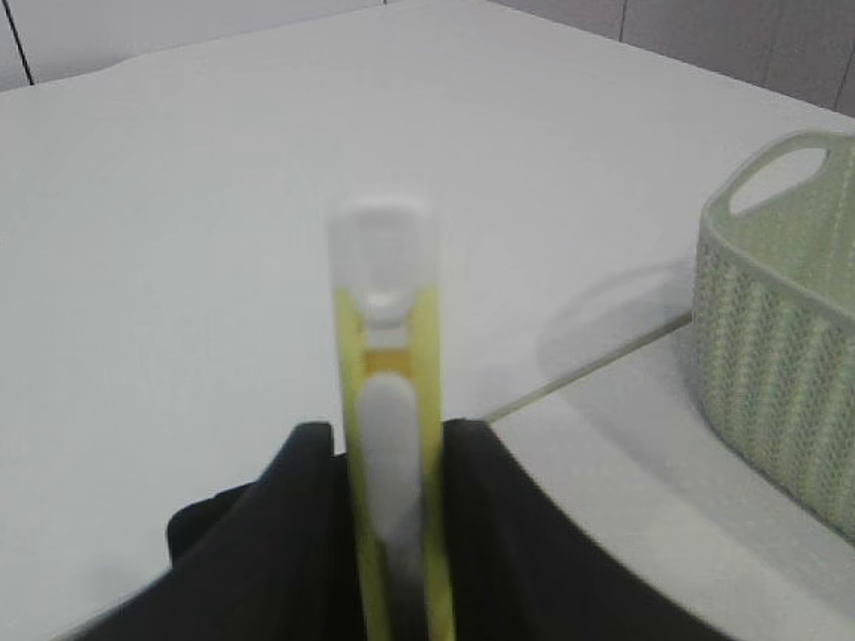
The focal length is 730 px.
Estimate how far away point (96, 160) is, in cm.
54.5
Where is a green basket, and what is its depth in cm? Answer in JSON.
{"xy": [750, 387], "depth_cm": 26.2}
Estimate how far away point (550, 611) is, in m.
0.069
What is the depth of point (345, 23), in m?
0.807
